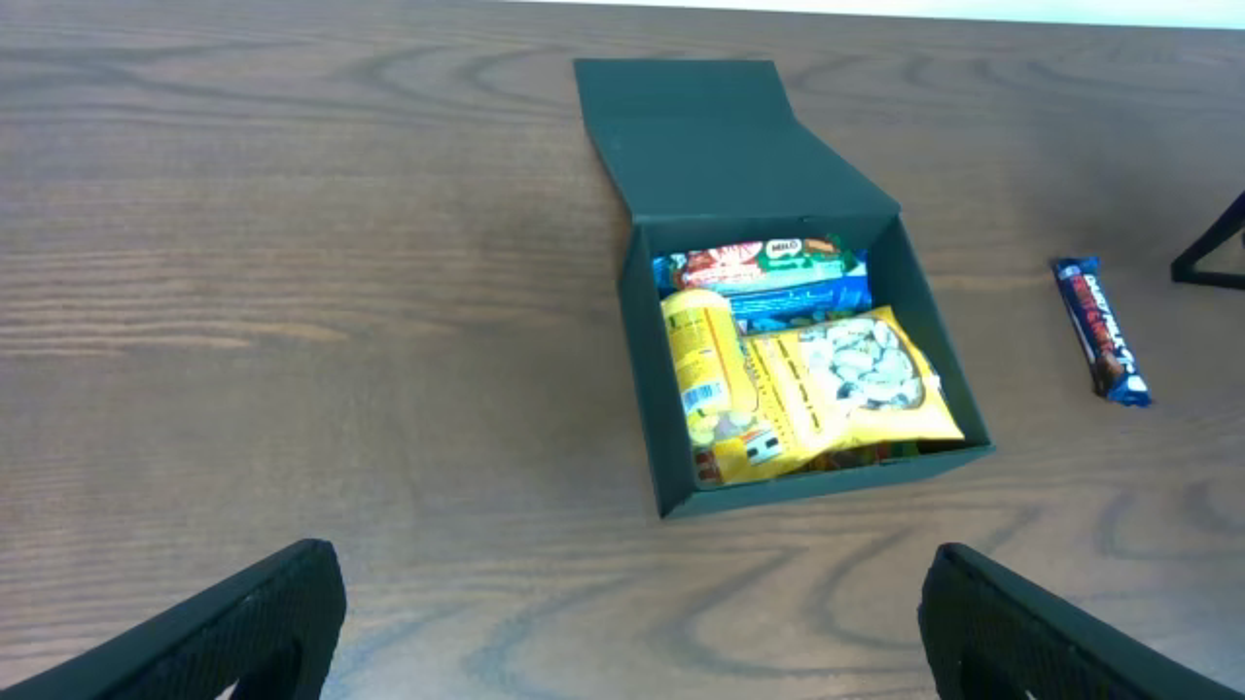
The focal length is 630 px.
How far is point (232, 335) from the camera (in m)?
0.418
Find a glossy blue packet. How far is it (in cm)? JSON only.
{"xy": [1121, 387], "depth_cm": 49.3}
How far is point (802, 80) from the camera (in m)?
0.614
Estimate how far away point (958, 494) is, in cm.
45.5
